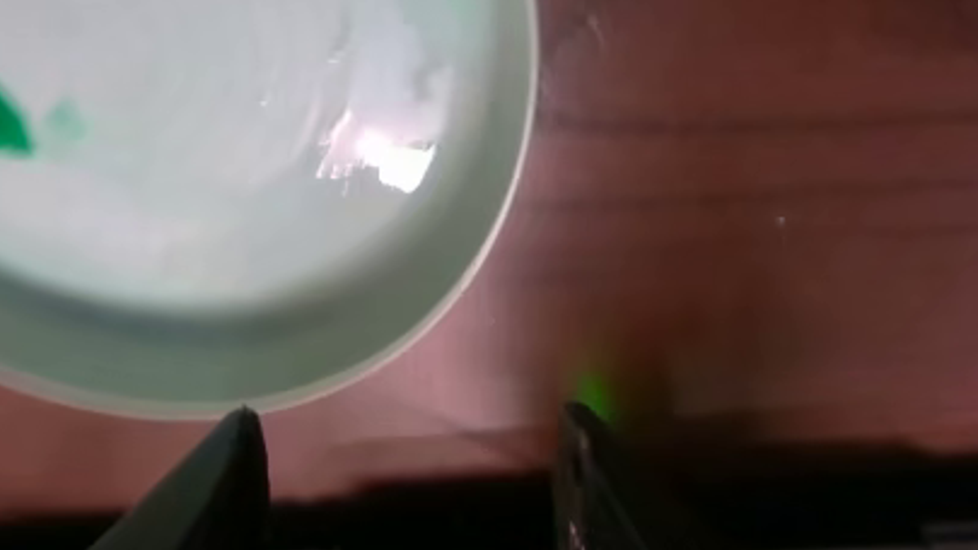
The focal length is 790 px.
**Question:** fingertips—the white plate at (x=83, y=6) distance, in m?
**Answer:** 0.116 metres

